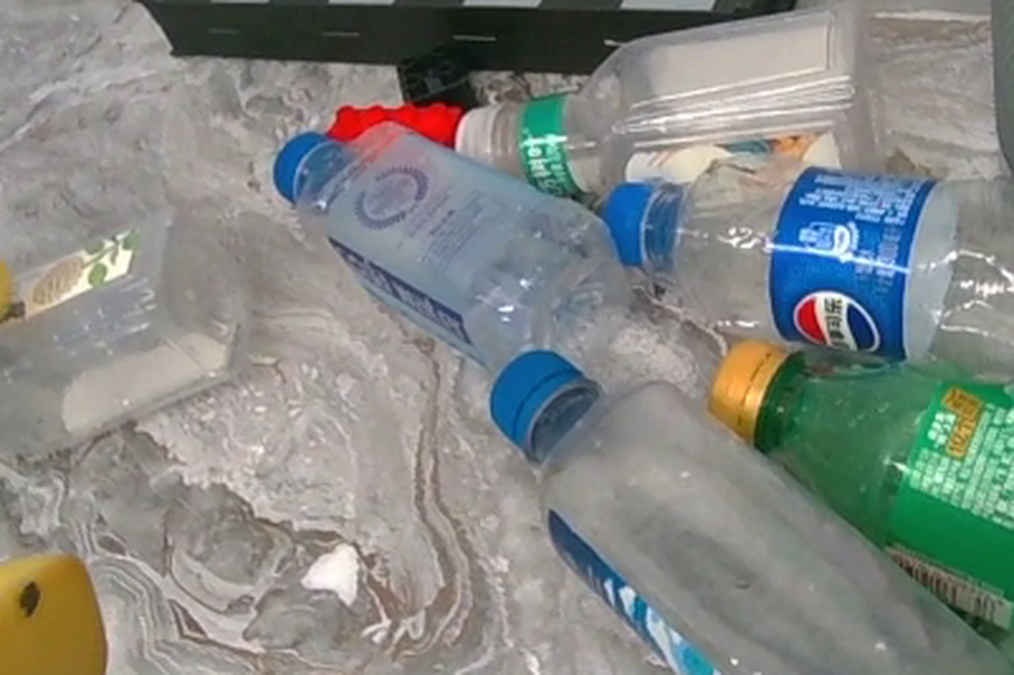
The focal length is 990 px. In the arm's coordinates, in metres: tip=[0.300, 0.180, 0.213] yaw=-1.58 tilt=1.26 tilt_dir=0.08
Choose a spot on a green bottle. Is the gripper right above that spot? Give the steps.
Green bottle: at (1002, 489)
Where the gripper would land: below the picture
Error right in the picture ≈ 0.063 m
Error up in the picture ≈ 0.077 m
Picture right, in the arm's axes = (cos(yaw), sin(yaw)) = (cos(-1.58), sin(-1.58)) = (-0.009, -1.000)
Picture up, in the arm's axes = (-sin(yaw), cos(yaw)) = (1.000, -0.009)
Move = error right × picture right + error up × picture up = 0.063 × (-0.009, -1.000) + 0.077 × (1.000, -0.009) = (0.076, -0.064) m
Target = tip + move = (0.300, 0.180) + (0.076, -0.064) = (0.376, 0.116) m
Distance to move = √(0.076² + (-0.064)²) = 0.099 m
Lined up (within 0.02 m)? 0.099 ≥ 0.02, so no
